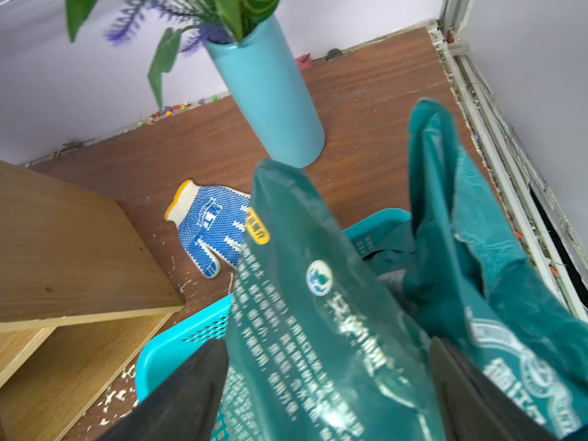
left/right shift for the blue vase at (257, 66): Left 66 mm
the blue glove approach-axis distance ahead of gripper: 314 mm
remaining stroke from the jaw tips to the blue vase: 213 mm
Up/down to aim the fingers at the blue vase (camera frame): Up
the blue glove left or right of hand: Left
